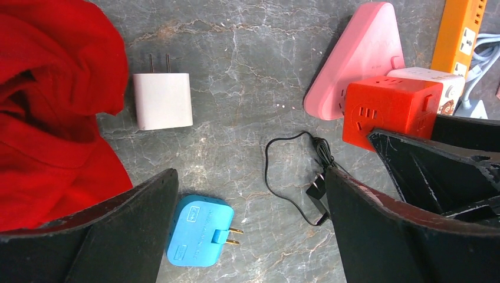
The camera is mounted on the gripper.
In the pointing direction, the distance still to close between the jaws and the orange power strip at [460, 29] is two hundred seventy-four millimetres.
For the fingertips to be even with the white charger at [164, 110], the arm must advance sixty-two millimetres.
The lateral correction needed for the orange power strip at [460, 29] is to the right.
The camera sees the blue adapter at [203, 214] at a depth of two hundred thirty-seven millimetres.
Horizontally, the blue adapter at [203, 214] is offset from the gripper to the left.
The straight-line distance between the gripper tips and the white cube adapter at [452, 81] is two hundred forty-four millimetres.
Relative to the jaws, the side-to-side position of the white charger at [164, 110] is sixty-six millimetres left.
